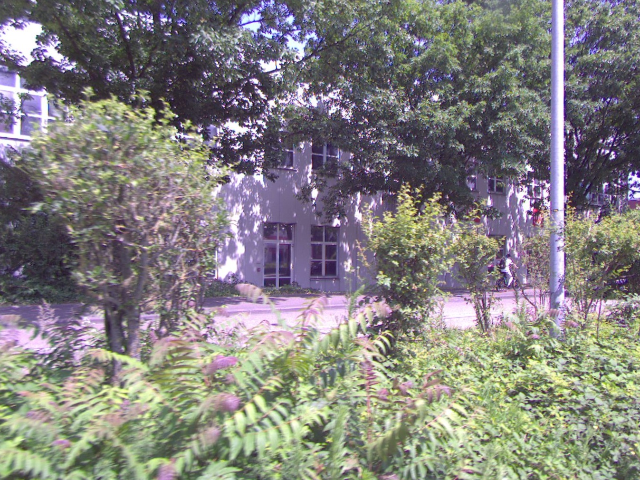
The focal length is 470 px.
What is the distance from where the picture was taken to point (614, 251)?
4752mm

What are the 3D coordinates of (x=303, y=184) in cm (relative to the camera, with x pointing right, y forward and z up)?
(-83, 2410, 275)

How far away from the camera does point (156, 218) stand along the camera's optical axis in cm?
278

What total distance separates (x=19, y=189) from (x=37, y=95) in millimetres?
14833

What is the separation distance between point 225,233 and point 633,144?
27.0 metres

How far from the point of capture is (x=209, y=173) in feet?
9.85

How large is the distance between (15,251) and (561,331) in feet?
48.0

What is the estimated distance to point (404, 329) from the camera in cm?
431

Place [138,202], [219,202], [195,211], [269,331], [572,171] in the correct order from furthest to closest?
[572,171] > [269,331] > [219,202] > [195,211] > [138,202]

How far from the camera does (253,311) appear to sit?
13040 millimetres

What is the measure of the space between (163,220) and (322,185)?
25239 mm

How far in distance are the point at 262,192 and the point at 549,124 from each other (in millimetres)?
20837

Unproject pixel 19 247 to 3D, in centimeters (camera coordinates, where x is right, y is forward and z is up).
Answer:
(-869, 1349, -21)

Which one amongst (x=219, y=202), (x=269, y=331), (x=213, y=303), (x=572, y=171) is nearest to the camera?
(x=219, y=202)

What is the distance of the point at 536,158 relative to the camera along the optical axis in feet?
83.3

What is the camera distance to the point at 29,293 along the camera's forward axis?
536 inches

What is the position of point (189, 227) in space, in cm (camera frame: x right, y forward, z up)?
(-96, 344, 9)

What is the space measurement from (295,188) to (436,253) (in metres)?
23.1

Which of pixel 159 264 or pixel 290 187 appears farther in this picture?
pixel 290 187

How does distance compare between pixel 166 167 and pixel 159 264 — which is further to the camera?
pixel 159 264

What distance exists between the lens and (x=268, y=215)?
85.2 ft

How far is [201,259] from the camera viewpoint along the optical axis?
3.62m

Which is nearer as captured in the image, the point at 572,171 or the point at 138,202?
the point at 138,202
